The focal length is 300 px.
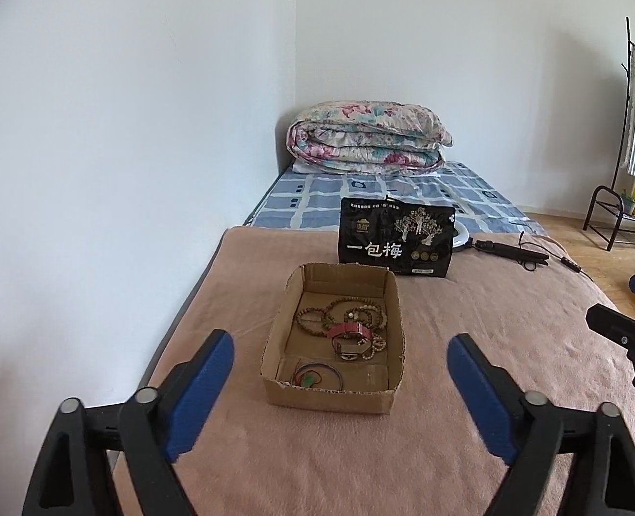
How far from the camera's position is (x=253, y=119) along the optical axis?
0.90 metres

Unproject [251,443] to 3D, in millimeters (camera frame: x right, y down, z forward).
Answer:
(-84, 227, 312)

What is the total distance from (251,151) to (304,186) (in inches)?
11.96

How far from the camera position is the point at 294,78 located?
1.48m

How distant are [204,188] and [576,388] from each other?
0.81m

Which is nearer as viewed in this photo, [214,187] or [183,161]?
[183,161]

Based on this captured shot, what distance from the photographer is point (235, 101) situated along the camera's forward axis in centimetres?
72.4

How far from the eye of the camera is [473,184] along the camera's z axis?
49.85 inches

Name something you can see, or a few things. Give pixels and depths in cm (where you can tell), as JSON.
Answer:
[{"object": "black snack bag", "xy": [397, 244], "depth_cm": 59.3}, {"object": "shallow cardboard box", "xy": [332, 397], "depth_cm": 31.9}, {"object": "clothes rack", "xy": [618, 217]}, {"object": "folded floral quilt", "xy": [368, 137], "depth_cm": 122.4}, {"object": "dark ring", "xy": [310, 377]}, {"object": "red watch strap", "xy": [349, 331], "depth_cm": 39.9}]

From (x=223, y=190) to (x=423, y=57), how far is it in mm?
1451

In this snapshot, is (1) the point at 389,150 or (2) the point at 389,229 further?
(1) the point at 389,150

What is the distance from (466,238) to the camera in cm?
69.9

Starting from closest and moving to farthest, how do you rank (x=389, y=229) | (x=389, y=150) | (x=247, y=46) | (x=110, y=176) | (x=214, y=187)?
(x=110, y=176) < (x=389, y=229) < (x=214, y=187) < (x=247, y=46) < (x=389, y=150)

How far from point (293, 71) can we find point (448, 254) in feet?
4.63

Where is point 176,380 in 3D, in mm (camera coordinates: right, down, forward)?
(-47, 40, 85)

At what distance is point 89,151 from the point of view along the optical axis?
0.27m

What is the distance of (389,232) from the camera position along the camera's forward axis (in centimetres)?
59.0

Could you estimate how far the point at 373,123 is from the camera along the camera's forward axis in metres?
1.16
